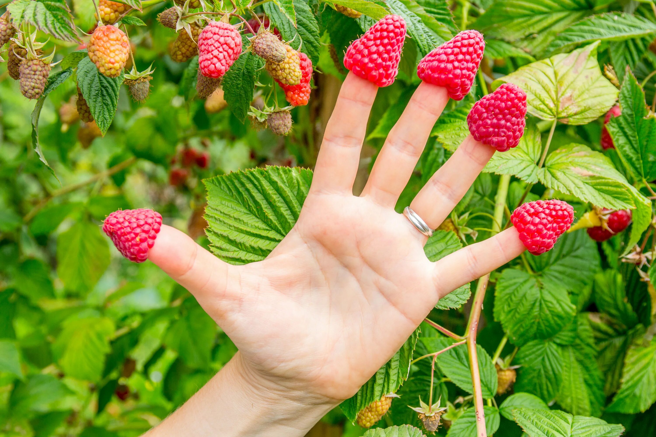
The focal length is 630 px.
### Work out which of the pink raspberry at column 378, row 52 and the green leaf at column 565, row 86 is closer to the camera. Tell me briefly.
The pink raspberry, I think.

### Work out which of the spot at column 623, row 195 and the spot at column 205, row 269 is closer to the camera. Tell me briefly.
The spot at column 205, row 269, I think.

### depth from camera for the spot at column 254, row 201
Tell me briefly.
It's 39.9 cm away.

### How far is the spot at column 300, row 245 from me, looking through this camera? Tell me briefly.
Close to 36.0 cm.

